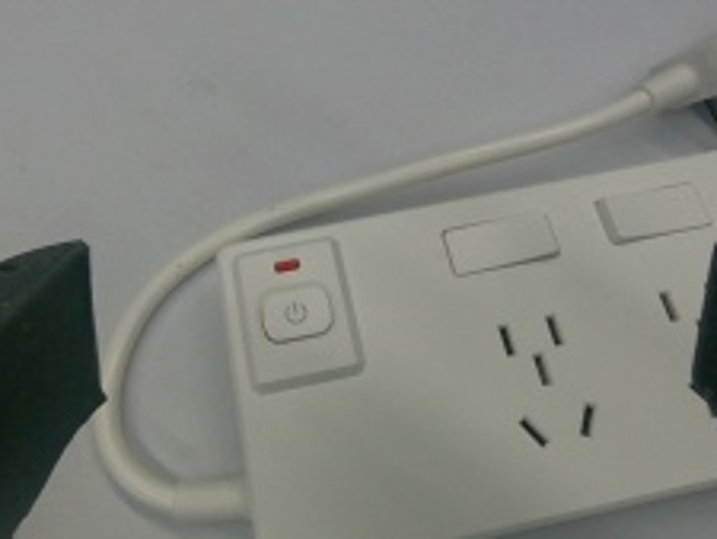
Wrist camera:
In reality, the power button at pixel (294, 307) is 1.8cm wide.
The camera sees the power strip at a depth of 17.9cm.
